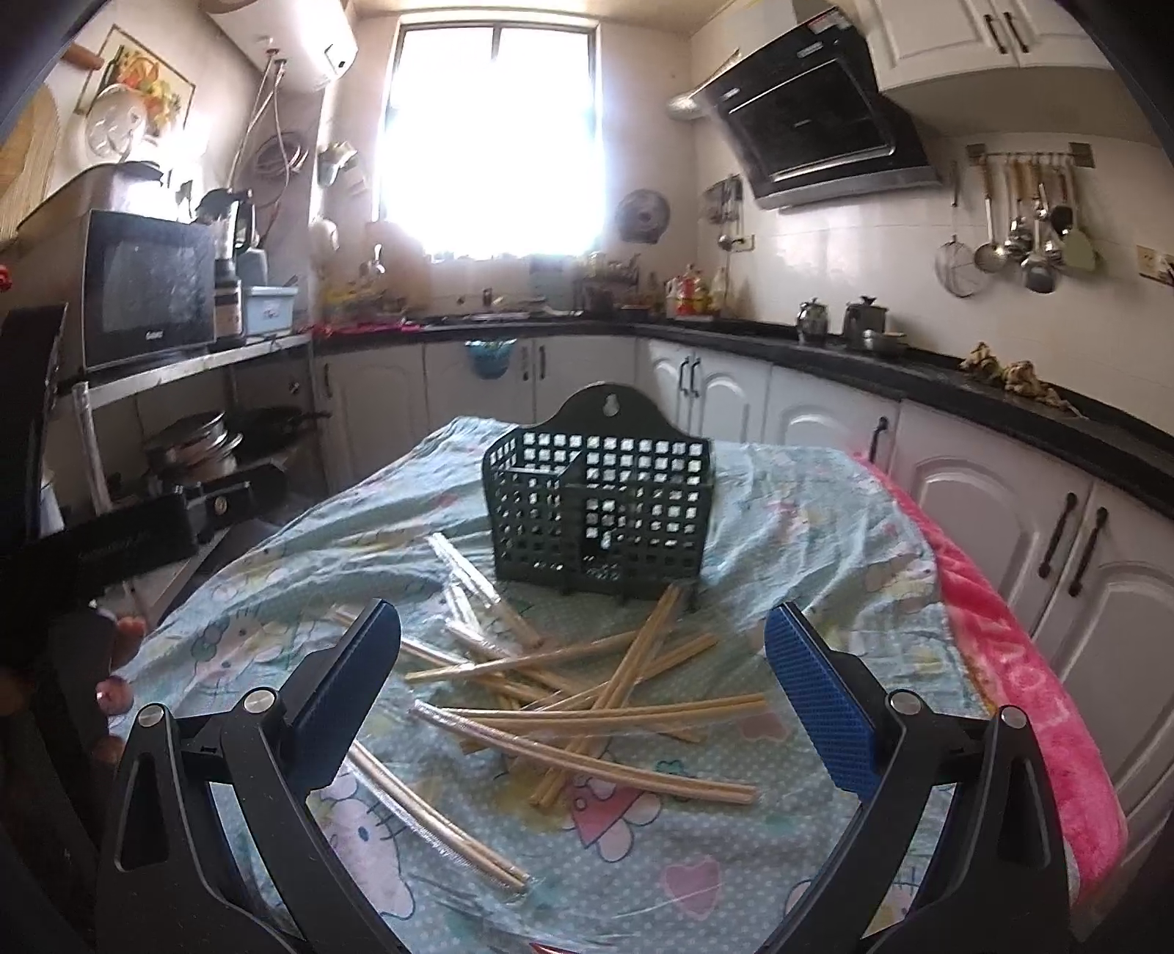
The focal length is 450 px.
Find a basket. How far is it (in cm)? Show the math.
Position in the image: (601, 494)
Edges: (483, 477), (711, 500)
Apparent size = √((711 - 483)² + (500 - 477)²) = 229 px
Actual size ≈ 17.3 cm
Distance = focal length × actual size / apparent size = 450 × 17.3 / 229 = 34.0 cm
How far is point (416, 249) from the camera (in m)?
1.80
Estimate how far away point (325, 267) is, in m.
1.67
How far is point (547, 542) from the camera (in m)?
0.36
